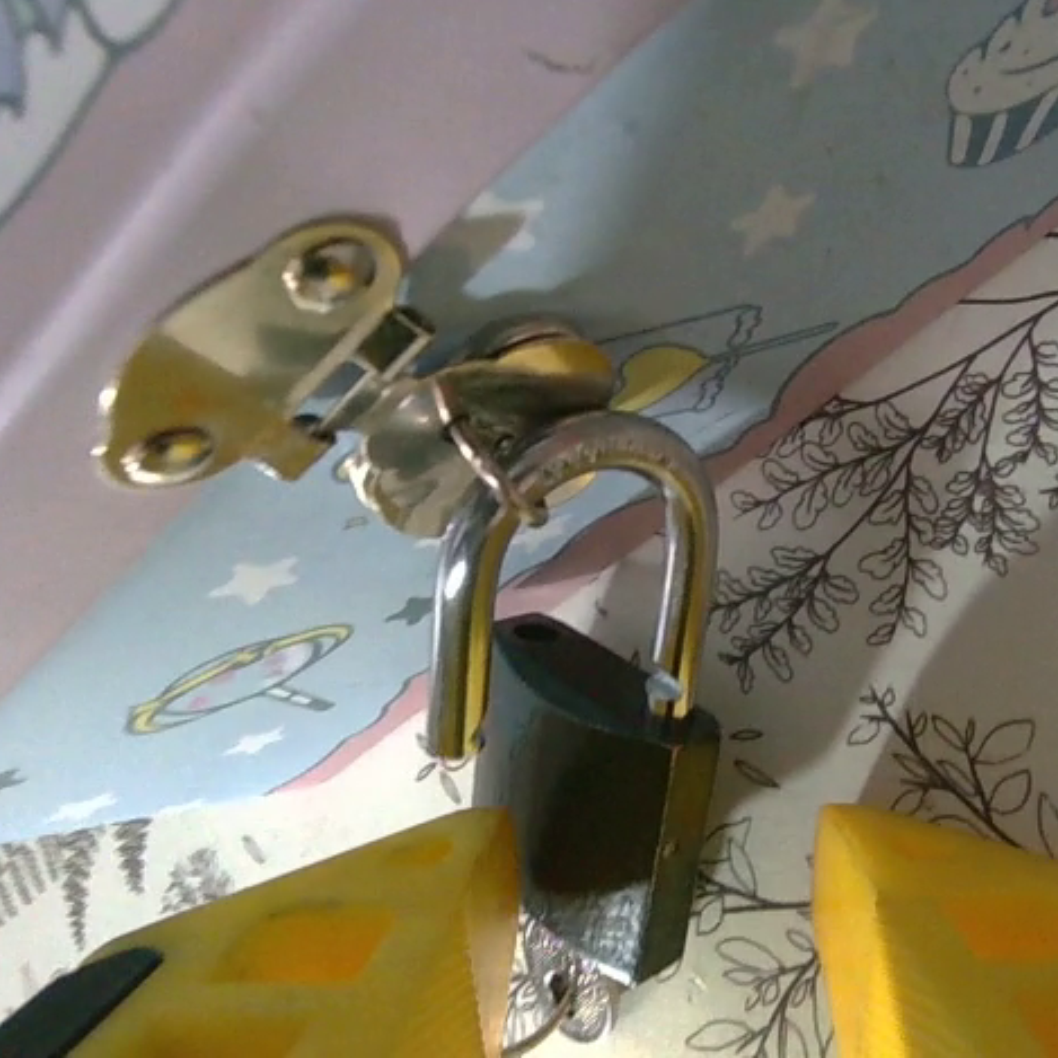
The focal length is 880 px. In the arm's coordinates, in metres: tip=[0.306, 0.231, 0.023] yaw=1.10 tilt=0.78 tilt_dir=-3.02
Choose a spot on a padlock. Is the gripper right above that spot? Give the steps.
Padlock: pixel (598, 790)
Spot straight below the gripper: (669, 851)
Offset right in the picture ≈ -0.004 m
Offset up in the picture ≈ 0.007 m
Picture right, in the arm's axes = (cos(yaw), sin(yaw)) = (cos(1.10), sin(1.10)) = (0.454, 0.891)
Picture up, in the arm's axes = (-sin(yaw), cos(yaw)) = (-0.891, 0.454)
Move = offset right · picture right + offset up · picture up = -0.004 · (0.454, 0.891) + 0.007 · (-0.891, 0.454) = (-0.008, 0.000) m
Target = tip + move = (0.306, 0.231) + (-0.008, 0.000) = (0.298, 0.231) m
Length of the move = √((-0.008)² + 0.000²) = 0.008 m
Lined up (within 0.02 m)? 0.008 < 0.02, so yes
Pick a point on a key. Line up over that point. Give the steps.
Key: pixel (560, 1004)
Spot straight below the gripper: (669, 851)
Offset right in the picture ≈ -0.022 m
Offset up in the picture ≈ -0.021 m
Picture right, in the arm's axes = (cos(yaw), sin(yaw)) = (cos(1.10), sin(1.10)) = (0.454, 0.891)
Picture up, in the arm's axes = (-sin(yaw), cos(yaw)) = (-0.891, 0.454)
Move = offset right · picture right + offset up · picture up = -0.022 · (0.454, 0.891) + (-0.021) · (-0.891, 0.454) = (0.009, -0.029) m
Target = tip + move = (0.306, 0.231) + (0.009, -0.029) = (0.315, 0.202) m
Length of the move = √(0.009² + (-0.029)²) = 0.030 m
Lined up already (within 0.02 m)? 0.030 ≥ 0.02, so no
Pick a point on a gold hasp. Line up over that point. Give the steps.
Gold hasp: pixel (256, 355)
Spot straight below the gripper: (669, 851)
Offset right in the picture ≈ -0.002 m
Offset up in the picture ≈ 0.039 m
Picture right, in the arm's axes = (cos(yaw), sin(yaw)) = (cos(1.10), sin(1.10)) = (0.454, 0.891)
Picture up, in the arm's axes = (-sin(yaw), cos(yaw)) = (-0.891, 0.454)
Move = offset right · picture right + offset up · picture up = -0.002 · (0.454, 0.891) + 0.039 · (-0.891, 0.454) = (-0.036, 0.016) m
Target = tip + move = (0.306, 0.231) + (-0.036, 0.016) = (0.270, 0.247) m
Length of the move = √((-0.036)² + 0.016²) = 0.039 m
Lined up already (within 0.02 m)? 0.039 ≥ 0.02, so no
